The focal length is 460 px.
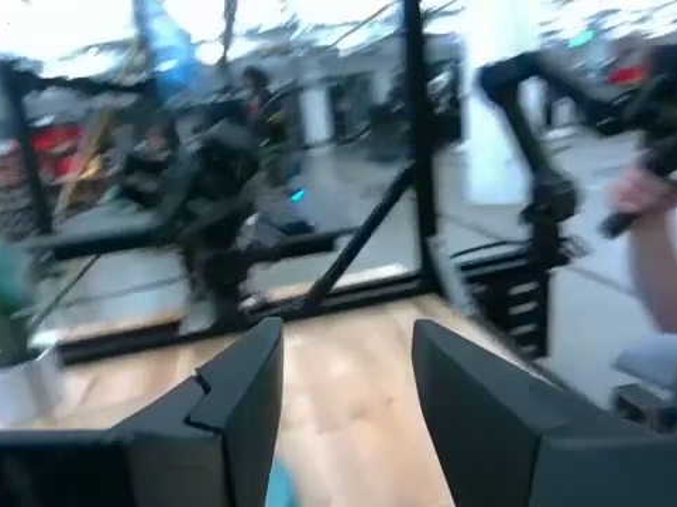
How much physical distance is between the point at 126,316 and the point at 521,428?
0.772 meters

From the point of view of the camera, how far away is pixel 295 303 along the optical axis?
0.711 meters

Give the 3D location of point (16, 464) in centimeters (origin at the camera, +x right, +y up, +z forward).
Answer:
(-2.5, -1.7, 3.4)

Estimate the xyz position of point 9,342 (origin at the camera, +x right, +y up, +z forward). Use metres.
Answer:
(-0.433, -0.118, 0.567)

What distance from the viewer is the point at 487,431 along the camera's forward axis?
72 millimetres

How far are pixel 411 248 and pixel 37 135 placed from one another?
82.5cm

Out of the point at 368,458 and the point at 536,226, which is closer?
the point at 368,458

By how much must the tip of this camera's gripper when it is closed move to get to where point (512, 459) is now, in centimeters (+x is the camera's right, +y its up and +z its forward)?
(2.2, -0.9, -4.4)

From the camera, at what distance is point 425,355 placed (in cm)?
9.6

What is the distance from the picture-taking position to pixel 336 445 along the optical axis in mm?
439

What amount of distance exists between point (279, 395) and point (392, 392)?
42.5cm

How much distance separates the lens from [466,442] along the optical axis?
0.079 metres

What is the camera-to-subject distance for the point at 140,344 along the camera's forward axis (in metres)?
0.647

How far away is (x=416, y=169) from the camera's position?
742mm

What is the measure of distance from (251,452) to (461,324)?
1.852 ft

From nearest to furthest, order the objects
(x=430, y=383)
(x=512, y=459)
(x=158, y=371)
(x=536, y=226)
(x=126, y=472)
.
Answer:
1. (x=126, y=472)
2. (x=512, y=459)
3. (x=430, y=383)
4. (x=158, y=371)
5. (x=536, y=226)

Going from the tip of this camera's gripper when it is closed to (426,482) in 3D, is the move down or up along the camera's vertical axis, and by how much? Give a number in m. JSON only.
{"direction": "down", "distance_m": 0.175}

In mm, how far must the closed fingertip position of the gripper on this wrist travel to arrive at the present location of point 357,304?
580

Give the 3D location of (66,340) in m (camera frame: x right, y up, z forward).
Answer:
(-0.425, -0.136, 0.684)

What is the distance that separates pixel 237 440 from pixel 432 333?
49 millimetres

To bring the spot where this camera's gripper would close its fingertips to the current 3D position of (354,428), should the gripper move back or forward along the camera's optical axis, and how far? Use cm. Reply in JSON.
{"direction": "forward", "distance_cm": 34.6}

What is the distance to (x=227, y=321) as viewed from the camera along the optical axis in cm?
68.0

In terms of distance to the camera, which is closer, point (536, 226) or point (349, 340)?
point (349, 340)

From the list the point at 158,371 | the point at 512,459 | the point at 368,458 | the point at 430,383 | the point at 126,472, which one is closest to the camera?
the point at 126,472

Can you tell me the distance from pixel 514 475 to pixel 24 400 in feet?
2.184

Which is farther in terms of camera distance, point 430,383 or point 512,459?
point 430,383

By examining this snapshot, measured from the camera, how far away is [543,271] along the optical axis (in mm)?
854
